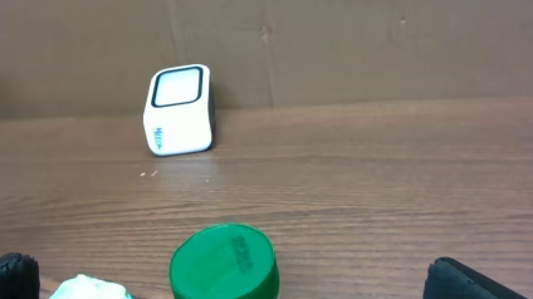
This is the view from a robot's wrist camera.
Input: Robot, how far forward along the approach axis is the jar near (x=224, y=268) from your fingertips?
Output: 112 mm
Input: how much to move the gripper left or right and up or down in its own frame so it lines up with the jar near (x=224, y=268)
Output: 6 mm left / 104 mm down
